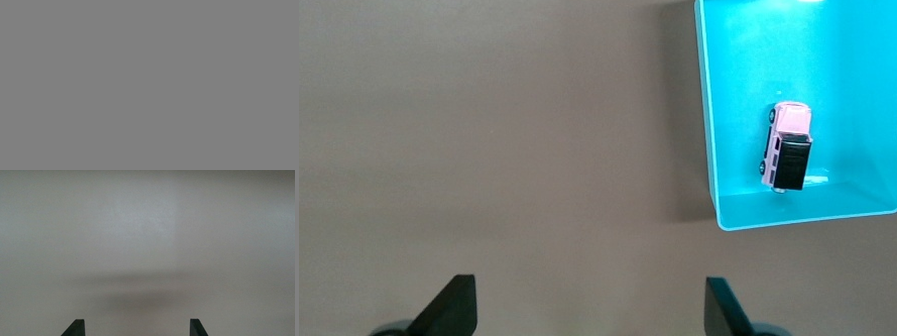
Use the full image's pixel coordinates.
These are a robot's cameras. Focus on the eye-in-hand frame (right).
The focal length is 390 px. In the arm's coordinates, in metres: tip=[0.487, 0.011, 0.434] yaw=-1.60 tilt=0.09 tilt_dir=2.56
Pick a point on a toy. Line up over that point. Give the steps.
Toy: at (786, 146)
Where the gripper would land: (623, 129)
Gap right in the picture ≈ 0.227 m
Gap up in the picture ≈ -0.020 m
Picture right, in the arm's axes = (cos(yaw), sin(yaw)) = (cos(-1.60), sin(-1.60)) = (-0.029, -1.000)
Picture up, in the arm's axes = (-sin(yaw), cos(yaw)) = (1.000, -0.029)
Move = gap right × picture right + gap up × picture up = 0.227 × (-0.029, -1.000) + (-0.020) × (1.000, -0.029) = (-0.027, -0.226) m
Goal = tip + move = (0.487, 0.011) + (-0.027, -0.226) = (0.460, -0.215) m
Distance to move = √((-0.027)² + (-0.226)²) = 0.228 m
Lined up to begin with (within 0.02 m)? 0.228 ≥ 0.02, so no
